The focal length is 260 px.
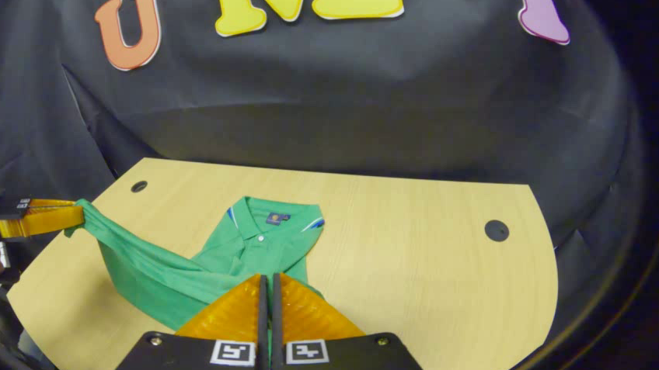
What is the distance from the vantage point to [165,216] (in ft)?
1.428

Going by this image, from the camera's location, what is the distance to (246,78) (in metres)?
0.436

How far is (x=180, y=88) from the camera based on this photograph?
0.461m

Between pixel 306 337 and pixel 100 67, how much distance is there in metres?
0.889

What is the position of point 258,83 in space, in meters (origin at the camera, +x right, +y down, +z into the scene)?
(-0.132, -0.230, 0.439)

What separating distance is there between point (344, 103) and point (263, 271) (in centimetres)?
35.3

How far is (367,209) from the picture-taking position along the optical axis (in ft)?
1.512

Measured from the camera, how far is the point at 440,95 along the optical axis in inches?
15.34

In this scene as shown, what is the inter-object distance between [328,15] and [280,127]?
0.918ft

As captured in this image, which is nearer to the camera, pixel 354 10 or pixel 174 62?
pixel 354 10

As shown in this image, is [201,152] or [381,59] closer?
[381,59]

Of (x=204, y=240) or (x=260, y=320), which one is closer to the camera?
(x=260, y=320)

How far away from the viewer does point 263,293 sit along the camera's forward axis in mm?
110

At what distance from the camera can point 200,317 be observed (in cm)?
8.2

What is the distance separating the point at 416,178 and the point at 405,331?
371 millimetres

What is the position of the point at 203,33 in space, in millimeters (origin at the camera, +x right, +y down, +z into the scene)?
(-237, -357, 372)

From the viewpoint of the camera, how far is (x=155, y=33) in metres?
0.367

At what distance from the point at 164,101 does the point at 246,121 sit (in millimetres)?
242

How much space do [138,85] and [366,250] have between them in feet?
2.303

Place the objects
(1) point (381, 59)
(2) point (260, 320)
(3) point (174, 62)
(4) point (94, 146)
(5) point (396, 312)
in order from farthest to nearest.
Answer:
(4) point (94, 146) → (3) point (174, 62) → (1) point (381, 59) → (5) point (396, 312) → (2) point (260, 320)

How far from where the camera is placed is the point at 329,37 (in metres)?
0.358

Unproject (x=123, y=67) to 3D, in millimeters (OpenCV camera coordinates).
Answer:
(-547, -373, 432)

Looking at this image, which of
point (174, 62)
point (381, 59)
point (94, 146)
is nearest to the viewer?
point (381, 59)
